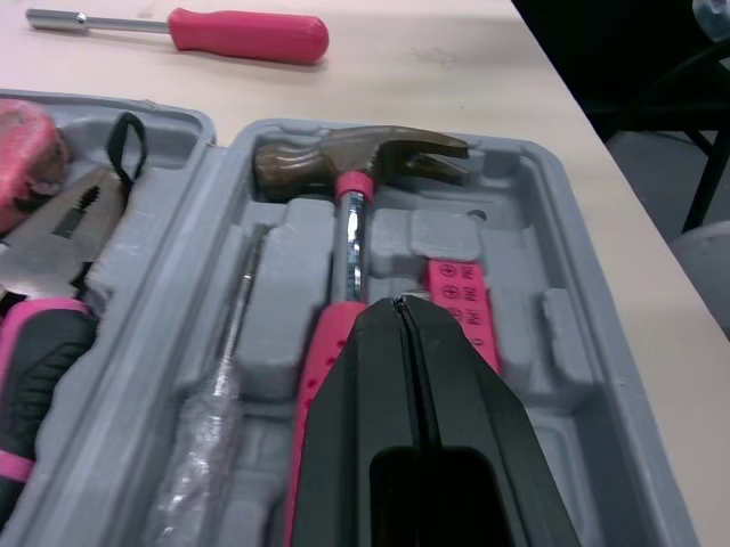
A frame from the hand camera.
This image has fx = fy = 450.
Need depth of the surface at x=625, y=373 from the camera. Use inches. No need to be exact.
4 inches.
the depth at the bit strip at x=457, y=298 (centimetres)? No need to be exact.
Maybe 12 centimetres.
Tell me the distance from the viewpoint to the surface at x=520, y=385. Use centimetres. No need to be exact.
Close to 12 centimetres.
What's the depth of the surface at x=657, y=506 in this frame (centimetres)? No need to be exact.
Close to 9 centimetres.
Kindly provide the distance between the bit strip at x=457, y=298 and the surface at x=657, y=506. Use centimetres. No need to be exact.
Straight line: 6 centimetres.
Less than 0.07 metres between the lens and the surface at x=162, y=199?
no
